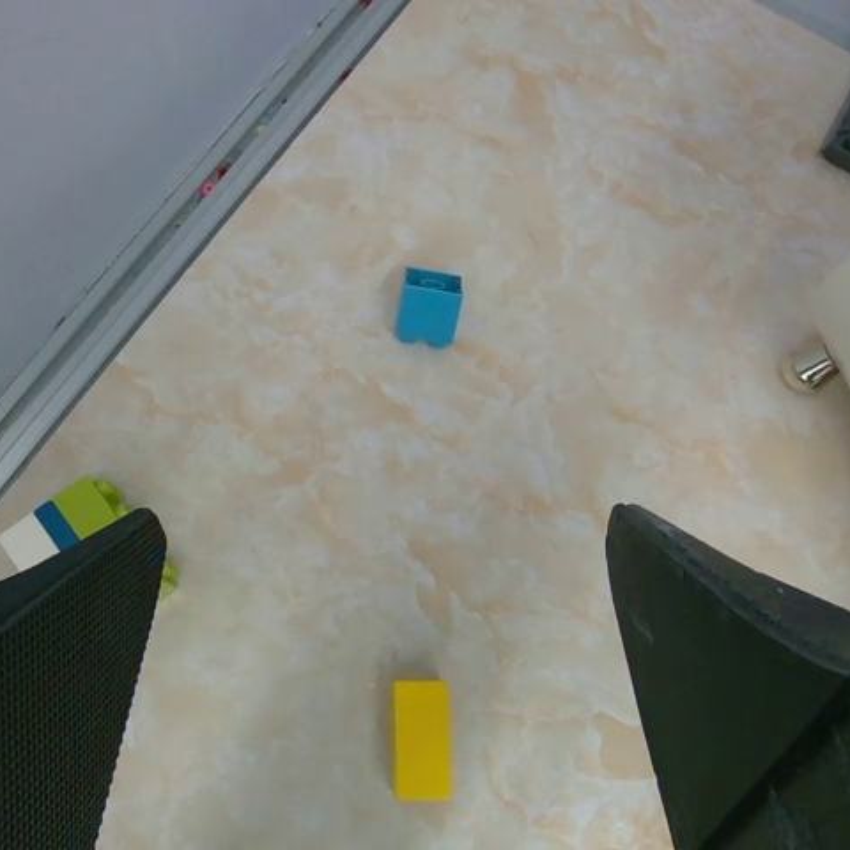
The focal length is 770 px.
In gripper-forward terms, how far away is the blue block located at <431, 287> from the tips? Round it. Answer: 23 cm
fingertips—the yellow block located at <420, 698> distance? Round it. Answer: 22 cm
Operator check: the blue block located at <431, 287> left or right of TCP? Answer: Right
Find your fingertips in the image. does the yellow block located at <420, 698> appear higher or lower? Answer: Lower
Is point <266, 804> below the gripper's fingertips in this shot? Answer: Yes
